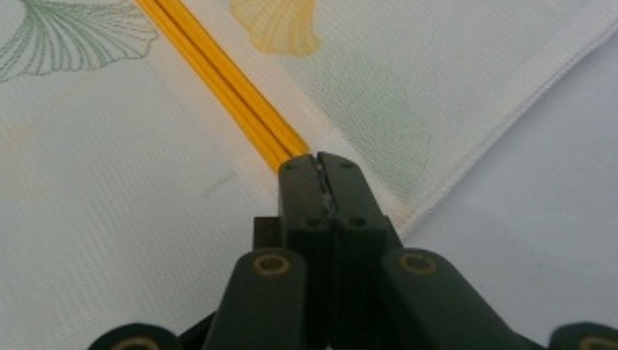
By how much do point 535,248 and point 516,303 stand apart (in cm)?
1.3

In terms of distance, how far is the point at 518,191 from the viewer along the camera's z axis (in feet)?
0.343

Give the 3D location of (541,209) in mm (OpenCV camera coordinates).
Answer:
(51, 8, 103)

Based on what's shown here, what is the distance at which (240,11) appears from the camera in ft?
0.397

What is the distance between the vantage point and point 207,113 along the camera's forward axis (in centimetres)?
11.4

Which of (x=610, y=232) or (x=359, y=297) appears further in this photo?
(x=610, y=232)

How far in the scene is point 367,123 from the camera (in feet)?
0.347

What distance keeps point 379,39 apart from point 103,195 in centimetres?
8.0

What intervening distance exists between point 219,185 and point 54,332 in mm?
52

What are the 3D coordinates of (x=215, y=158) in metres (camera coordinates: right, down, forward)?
(-0.023, -0.004, 0.109)

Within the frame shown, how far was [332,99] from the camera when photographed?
0.109m

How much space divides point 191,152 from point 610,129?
9.8 cm

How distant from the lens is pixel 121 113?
11.8cm

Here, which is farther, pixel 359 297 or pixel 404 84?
pixel 404 84

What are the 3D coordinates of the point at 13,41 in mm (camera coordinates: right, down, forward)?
(-97, -44, 138)

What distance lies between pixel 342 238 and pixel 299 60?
6.1 cm

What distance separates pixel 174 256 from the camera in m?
0.103

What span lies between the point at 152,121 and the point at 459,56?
0.264ft

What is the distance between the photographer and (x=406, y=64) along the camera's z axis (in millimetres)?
109

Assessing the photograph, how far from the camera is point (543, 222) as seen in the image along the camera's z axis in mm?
102
